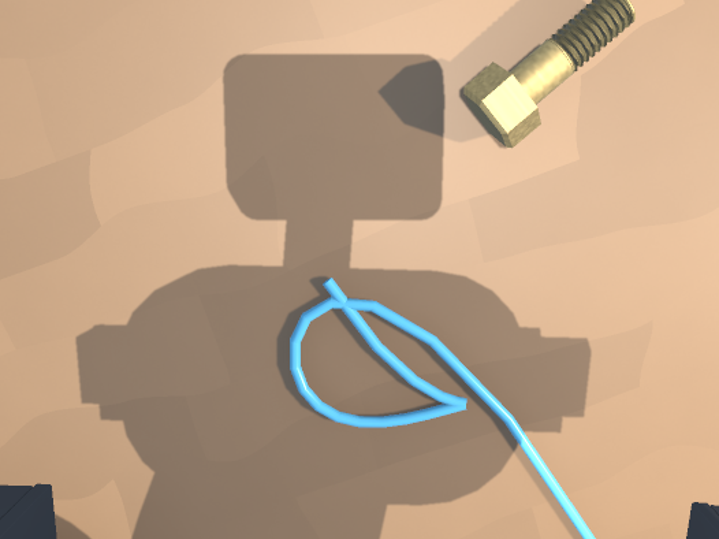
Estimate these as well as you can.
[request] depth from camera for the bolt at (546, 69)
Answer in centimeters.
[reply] 16.1 centimeters.
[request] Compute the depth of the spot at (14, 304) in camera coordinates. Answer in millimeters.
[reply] 196 millimeters.
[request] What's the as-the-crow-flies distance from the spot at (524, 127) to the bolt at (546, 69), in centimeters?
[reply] 1.6 centimeters.
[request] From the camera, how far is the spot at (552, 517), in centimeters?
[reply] 20.6 centimeters.
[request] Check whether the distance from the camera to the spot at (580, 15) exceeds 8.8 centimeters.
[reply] Yes.
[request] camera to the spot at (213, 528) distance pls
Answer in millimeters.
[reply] 211 millimeters.
